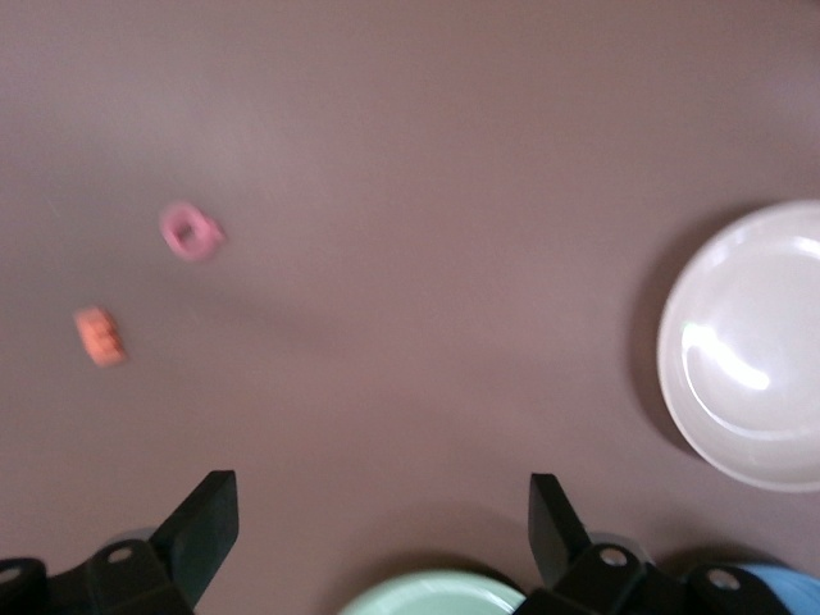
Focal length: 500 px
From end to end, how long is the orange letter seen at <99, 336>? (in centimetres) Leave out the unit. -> 4.5
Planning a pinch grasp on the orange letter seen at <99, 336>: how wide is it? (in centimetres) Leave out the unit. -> 2.4
